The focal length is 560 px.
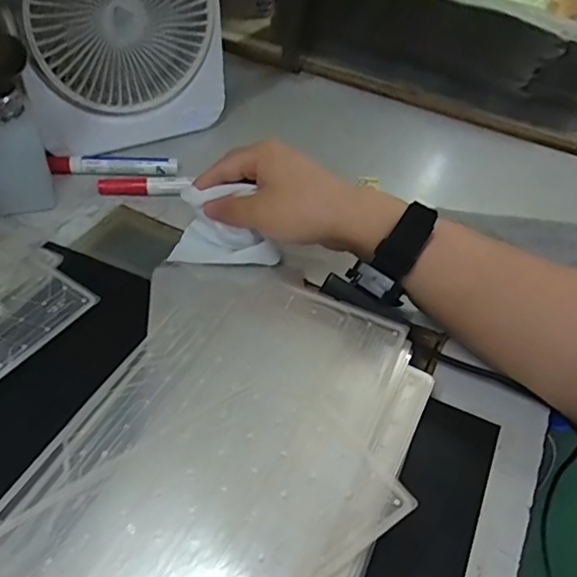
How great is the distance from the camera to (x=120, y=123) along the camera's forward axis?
1.779ft

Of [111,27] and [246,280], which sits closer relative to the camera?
[246,280]

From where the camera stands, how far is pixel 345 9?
29.79 inches

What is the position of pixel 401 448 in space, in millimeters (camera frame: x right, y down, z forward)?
(64, 91, 320)

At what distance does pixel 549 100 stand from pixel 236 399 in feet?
1.851

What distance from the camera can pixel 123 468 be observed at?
292 millimetres

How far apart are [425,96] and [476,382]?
441mm

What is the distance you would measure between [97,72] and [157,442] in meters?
0.358

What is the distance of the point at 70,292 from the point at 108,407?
11.3cm

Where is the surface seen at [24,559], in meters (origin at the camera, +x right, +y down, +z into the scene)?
(-0.121, 0.124, 0.258)

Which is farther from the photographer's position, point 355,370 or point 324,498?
point 355,370

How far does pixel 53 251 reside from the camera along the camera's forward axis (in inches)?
17.04

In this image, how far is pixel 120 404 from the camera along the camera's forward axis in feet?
1.055

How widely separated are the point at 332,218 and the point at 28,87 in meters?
0.298

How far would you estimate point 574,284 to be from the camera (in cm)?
35.0

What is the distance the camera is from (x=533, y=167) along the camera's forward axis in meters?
0.679

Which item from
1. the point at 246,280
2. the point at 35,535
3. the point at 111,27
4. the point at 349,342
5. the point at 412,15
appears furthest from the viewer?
the point at 412,15

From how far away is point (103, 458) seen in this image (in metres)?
0.296

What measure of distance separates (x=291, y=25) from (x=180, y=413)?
22.28 inches

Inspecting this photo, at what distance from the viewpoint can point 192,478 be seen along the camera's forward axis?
0.289 metres

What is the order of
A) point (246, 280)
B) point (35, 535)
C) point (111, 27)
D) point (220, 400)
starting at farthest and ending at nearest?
point (111, 27)
point (246, 280)
point (220, 400)
point (35, 535)

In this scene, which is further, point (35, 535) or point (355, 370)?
point (355, 370)

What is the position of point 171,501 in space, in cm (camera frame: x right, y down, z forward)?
(-5.8, 10.6, 28.0)
